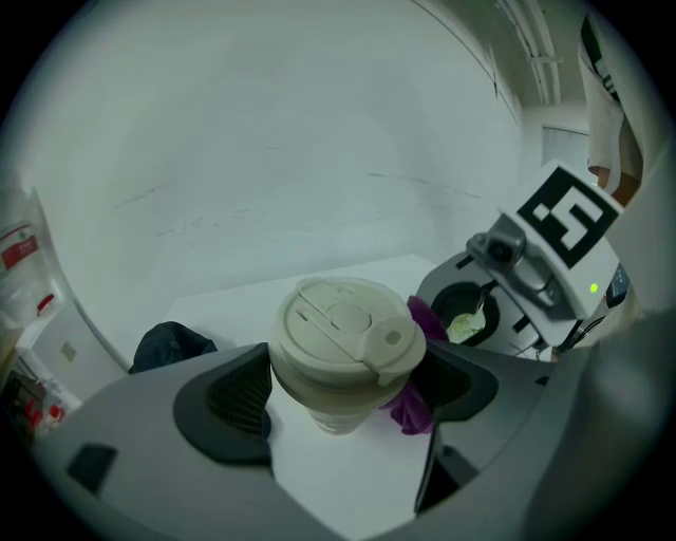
Point to the cup, then give the depth in centimetres.
(344,340), 8.5 centimeters
Depth order question: does the spot at (487,276) come after the spot at (362,182) going away from the camera?
No
Guess how far the spot at (334,380) is from the lens.
7.7 centimeters
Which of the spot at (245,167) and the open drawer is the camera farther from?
Not in frame
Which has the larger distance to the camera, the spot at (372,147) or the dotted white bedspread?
Can't see any dotted white bedspread
